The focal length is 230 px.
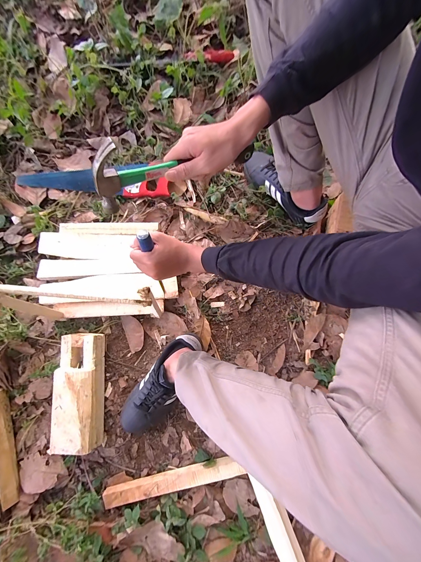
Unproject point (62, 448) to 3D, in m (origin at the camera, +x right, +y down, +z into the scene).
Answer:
(-0.329, 0.374, 0.468)

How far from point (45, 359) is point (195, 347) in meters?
0.41

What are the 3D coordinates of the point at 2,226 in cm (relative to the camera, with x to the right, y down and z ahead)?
(-61.1, -15.7, 65.4)

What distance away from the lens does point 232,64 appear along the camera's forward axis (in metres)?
0.71

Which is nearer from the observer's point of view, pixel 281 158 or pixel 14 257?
pixel 281 158

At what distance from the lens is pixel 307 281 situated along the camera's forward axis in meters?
0.33

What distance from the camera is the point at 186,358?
459mm

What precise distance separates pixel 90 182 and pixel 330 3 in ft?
1.99

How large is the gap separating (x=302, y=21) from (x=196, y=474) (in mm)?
829

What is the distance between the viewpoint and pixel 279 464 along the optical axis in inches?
8.13

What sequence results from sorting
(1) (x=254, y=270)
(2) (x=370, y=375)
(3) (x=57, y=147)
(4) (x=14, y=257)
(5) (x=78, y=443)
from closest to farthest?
(2) (x=370, y=375) → (1) (x=254, y=270) → (5) (x=78, y=443) → (4) (x=14, y=257) → (3) (x=57, y=147)

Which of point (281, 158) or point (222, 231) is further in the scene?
point (222, 231)

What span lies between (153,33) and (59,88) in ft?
1.10

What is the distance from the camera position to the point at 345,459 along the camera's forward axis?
6.65 inches

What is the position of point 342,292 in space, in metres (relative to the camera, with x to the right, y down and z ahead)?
(0.165, 0.017, 0.300)

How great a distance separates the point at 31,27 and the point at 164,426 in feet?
4.41

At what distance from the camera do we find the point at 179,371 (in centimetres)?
42.8

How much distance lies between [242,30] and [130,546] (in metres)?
1.47

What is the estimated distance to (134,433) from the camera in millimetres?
538

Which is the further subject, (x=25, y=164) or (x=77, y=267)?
(x=25, y=164)

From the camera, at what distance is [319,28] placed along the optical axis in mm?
308

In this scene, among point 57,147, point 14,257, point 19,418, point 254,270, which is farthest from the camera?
point 57,147

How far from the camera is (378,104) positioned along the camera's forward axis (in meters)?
0.39
